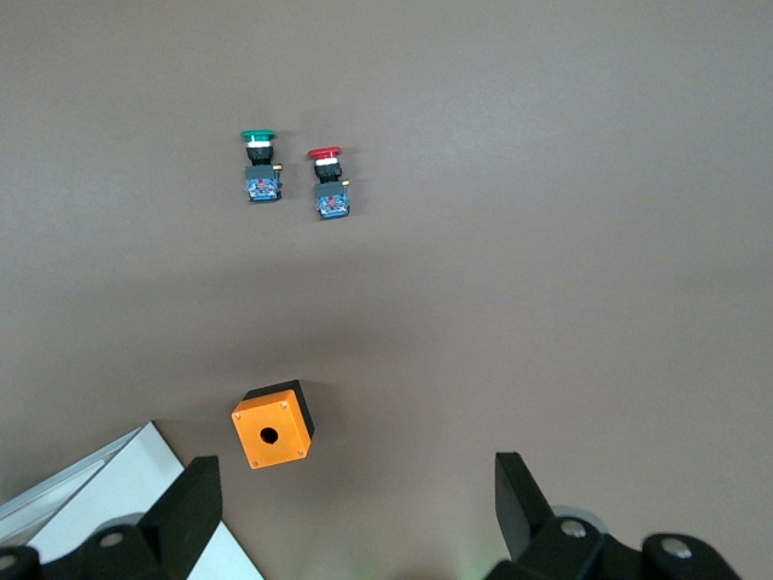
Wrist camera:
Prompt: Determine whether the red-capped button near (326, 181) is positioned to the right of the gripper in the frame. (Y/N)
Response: N

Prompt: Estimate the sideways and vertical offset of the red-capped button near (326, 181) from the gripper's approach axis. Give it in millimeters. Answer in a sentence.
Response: In the tool frame, pointing the fingers straight at the red-capped button near (326, 181) calls for a shift of 57 millimeters left and 142 millimeters up.

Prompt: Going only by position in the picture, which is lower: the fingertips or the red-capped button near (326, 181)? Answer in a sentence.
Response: In the picture, the fingertips appear lower than the red-capped button near (326, 181).

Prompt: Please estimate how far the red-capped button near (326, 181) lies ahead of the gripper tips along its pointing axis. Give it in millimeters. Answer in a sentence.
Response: The approach depth from the fingertips to the red-capped button near (326, 181) is about 392 millimeters.

